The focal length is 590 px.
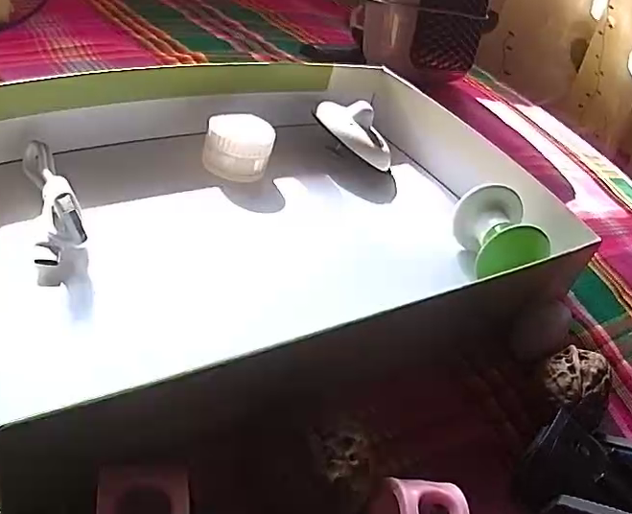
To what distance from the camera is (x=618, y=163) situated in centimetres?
85.3

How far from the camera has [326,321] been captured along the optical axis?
0.19 metres

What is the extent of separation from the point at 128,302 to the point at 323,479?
83mm

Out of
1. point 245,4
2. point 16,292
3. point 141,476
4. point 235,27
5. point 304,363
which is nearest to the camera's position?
point 141,476

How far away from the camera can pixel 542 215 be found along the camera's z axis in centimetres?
25.6

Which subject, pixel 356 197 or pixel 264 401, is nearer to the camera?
pixel 264 401

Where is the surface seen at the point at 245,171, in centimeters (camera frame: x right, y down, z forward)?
(-2.7, -3.4, 23.6)

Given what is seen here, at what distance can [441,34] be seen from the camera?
0.40 meters

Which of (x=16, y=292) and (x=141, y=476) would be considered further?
(x=16, y=292)

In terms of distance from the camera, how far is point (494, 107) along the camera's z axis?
1.536 feet

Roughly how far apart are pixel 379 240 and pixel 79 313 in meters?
0.12

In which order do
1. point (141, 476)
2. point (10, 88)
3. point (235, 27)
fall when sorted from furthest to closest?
1. point (235, 27)
2. point (10, 88)
3. point (141, 476)

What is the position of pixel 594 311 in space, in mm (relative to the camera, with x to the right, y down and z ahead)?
(134, 19, 260)

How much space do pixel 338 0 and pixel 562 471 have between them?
0.60m

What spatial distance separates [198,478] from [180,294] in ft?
0.21

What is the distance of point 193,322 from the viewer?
170 millimetres

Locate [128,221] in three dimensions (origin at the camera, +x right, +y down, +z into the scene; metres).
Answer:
(-0.064, -0.013, 0.197)

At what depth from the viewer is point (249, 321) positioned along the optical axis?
17.8 cm

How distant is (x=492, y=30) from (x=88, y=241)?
794mm

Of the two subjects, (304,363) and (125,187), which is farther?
(125,187)

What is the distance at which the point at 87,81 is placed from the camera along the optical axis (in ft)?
0.69

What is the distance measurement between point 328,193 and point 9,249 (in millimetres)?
133

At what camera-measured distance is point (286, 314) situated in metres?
0.18
